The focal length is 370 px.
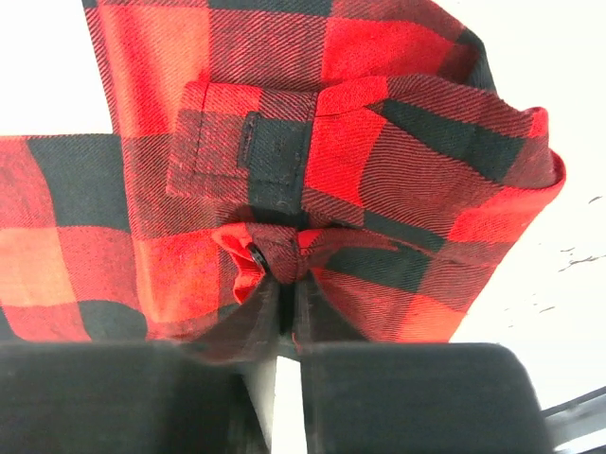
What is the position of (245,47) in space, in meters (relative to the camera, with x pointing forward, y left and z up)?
(0.109, 0.018, 0.054)

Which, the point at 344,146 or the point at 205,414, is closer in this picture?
the point at 205,414

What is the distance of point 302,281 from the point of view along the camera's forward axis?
0.422 feet

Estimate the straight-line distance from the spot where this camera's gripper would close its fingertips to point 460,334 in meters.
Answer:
0.084

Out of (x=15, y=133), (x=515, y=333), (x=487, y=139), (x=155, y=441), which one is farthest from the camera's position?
(x=515, y=333)

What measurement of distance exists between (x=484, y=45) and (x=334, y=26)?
0.044m

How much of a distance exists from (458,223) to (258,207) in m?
0.066

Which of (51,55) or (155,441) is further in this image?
(51,55)

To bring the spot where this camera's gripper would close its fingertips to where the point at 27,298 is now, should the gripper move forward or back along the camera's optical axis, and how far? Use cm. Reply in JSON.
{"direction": "forward", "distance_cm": 2.2}

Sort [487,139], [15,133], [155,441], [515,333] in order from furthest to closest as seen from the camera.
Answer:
[515,333], [15,133], [487,139], [155,441]

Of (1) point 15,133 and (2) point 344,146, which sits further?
(1) point 15,133

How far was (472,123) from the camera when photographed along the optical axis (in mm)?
104

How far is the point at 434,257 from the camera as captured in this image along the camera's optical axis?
128 millimetres

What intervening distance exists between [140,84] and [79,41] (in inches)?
1.03

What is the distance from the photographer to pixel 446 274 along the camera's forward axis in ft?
0.432

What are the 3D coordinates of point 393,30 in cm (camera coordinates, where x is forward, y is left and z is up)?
(10.4, -2.5, 5.6)

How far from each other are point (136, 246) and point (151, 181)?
0.103ft

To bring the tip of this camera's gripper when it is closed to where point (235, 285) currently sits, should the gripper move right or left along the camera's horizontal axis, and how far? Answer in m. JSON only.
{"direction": "left", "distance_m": 0.022}

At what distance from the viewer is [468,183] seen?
0.361ft

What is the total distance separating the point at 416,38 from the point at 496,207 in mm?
56

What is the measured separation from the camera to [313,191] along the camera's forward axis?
119 mm

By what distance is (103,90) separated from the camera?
12.5 centimetres

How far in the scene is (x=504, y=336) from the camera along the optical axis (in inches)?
6.50

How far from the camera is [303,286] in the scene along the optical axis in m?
0.123

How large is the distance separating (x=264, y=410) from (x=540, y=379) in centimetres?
16.5

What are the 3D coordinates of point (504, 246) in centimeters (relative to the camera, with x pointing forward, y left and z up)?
(12.5, -6.7, -0.6)

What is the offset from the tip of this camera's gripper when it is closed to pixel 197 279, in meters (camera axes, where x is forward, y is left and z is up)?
(0.006, 0.039, -0.001)
